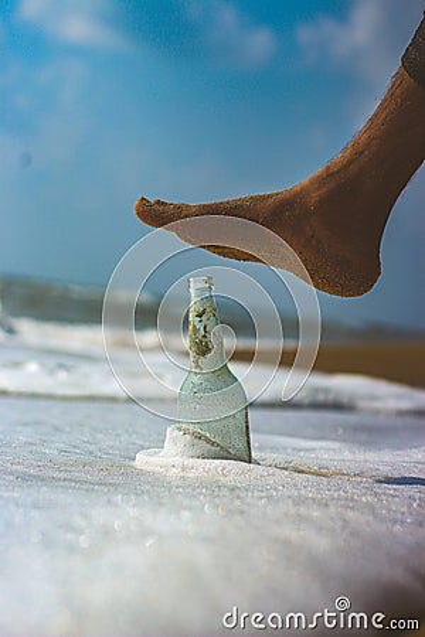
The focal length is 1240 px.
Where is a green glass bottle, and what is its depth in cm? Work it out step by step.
Position in the image: (208, 389)
Edges: (201, 276), (213, 457)
Span in pixels = sqrt((213 - 201)^2 + (457 - 276)^2) = 181 px
Physical span: about 18.0 cm
Depth = focal length * physical span / span in pixels = 1240 * 18.0 / 181 = 123.3 cm
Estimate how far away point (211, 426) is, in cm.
122.3
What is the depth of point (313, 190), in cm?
124.6
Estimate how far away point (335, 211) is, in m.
1.24
